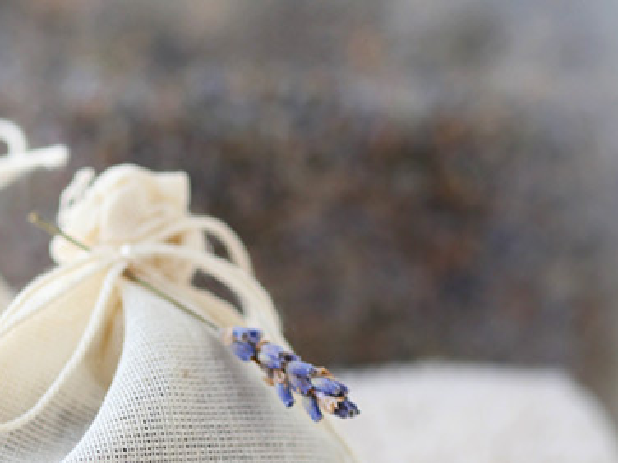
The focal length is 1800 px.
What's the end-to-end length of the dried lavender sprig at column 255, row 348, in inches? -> I'd guess 2.3 inches.
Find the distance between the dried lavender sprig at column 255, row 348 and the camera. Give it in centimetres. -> That's 27.8 centimetres.
